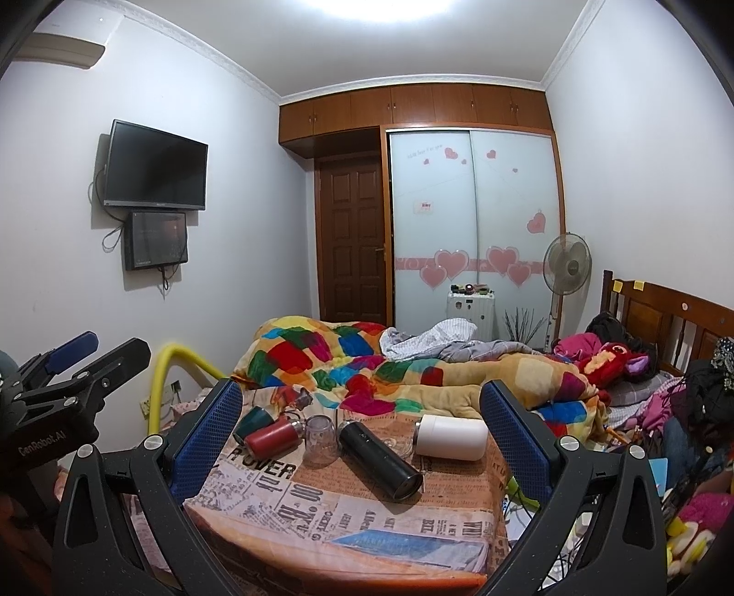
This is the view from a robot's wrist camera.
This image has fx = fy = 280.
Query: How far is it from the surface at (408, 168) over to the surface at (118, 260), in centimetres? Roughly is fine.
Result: 216 centimetres
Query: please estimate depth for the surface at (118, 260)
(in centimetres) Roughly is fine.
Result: 98 centimetres
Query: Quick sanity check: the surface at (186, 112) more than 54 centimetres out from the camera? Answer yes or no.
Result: yes
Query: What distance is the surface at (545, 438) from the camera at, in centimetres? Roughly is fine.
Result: 7 centimetres
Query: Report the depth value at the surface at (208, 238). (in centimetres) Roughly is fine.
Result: 162 centimetres
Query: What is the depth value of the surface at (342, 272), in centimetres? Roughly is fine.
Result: 313 centimetres
